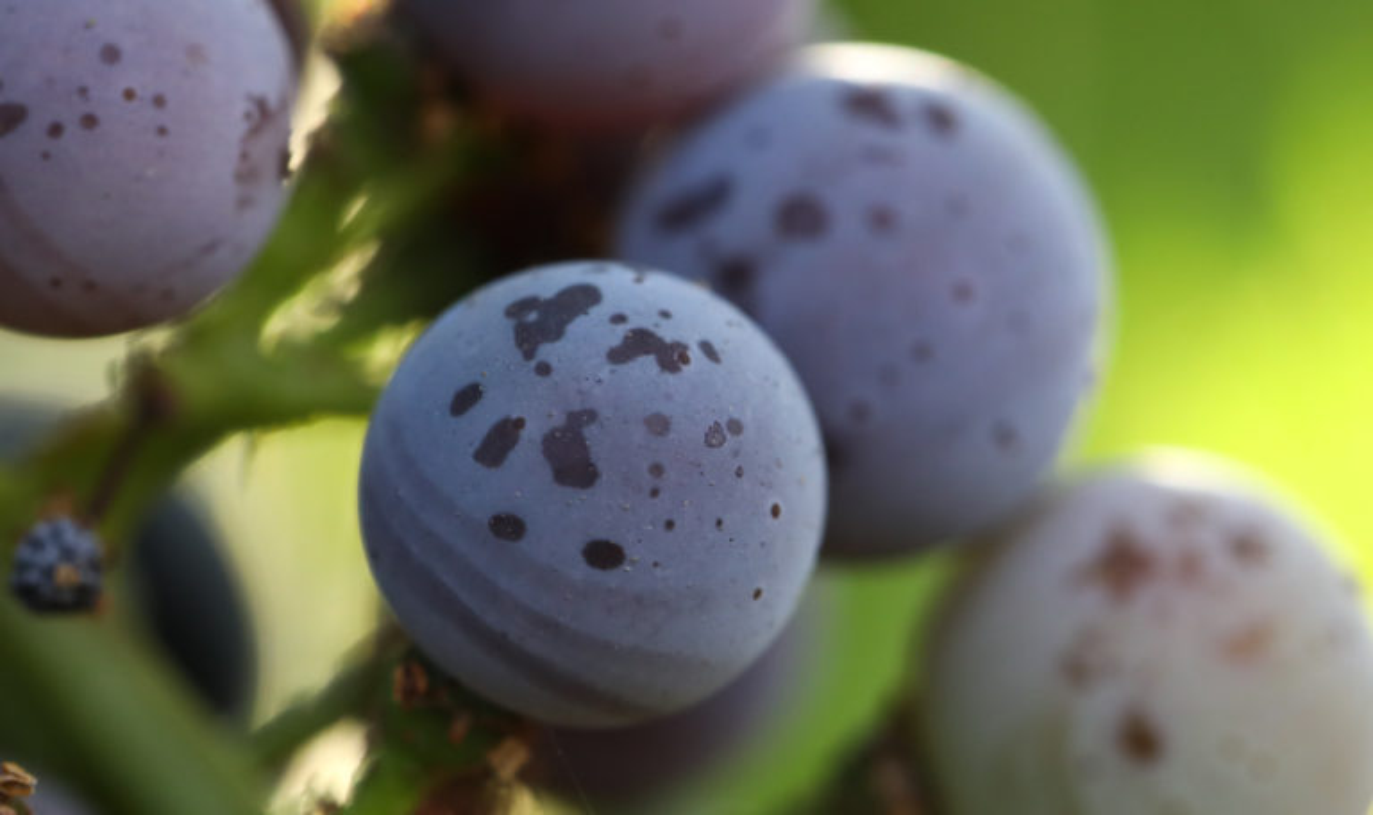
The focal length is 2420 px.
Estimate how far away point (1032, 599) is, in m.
0.077
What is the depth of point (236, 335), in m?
0.069
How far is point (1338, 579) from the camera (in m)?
0.076
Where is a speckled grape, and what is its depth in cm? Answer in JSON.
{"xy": [898, 277], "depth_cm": 7.0}
